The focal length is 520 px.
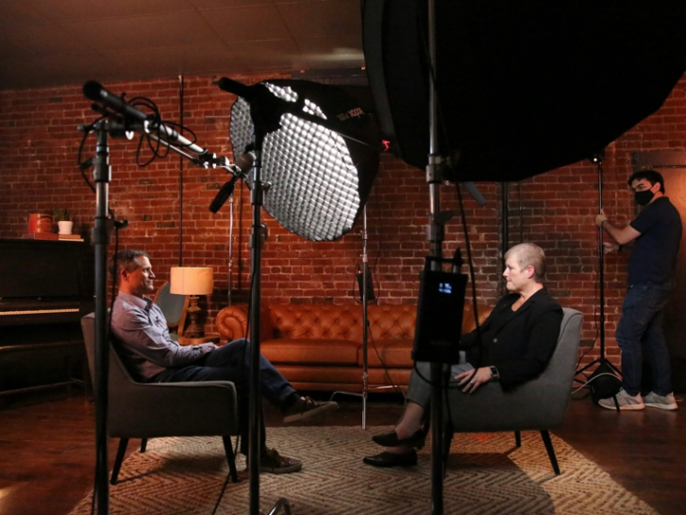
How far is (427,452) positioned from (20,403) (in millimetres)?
3084

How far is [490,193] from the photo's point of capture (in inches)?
183

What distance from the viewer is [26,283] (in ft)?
13.7

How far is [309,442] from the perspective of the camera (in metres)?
2.83

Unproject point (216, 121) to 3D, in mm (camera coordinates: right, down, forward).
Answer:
(-1196, -1286, 4958)

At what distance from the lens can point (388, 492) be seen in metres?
2.13

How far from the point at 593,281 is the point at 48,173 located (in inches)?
206

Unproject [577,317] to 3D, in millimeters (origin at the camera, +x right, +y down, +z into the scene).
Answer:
(1032, 265, 2300)

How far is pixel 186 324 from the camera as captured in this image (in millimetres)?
4763

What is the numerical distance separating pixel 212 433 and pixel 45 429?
5.60ft

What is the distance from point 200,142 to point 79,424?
8.81 feet

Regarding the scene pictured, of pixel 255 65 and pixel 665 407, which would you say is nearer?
pixel 665 407

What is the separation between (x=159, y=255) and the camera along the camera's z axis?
5.03m

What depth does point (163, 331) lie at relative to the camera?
263 centimetres

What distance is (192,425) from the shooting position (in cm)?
212

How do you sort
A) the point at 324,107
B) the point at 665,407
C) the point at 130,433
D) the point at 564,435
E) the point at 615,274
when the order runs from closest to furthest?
the point at 324,107
the point at 130,433
the point at 564,435
the point at 665,407
the point at 615,274

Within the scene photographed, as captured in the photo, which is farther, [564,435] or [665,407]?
[665,407]

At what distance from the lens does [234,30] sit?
160 inches

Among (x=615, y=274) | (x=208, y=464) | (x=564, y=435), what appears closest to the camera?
(x=208, y=464)

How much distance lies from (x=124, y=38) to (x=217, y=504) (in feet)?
12.3

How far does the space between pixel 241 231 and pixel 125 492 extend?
2989 millimetres

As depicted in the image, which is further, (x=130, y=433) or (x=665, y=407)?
(x=665, y=407)

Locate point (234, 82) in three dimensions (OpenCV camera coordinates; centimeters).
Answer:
(-23, -37, 111)
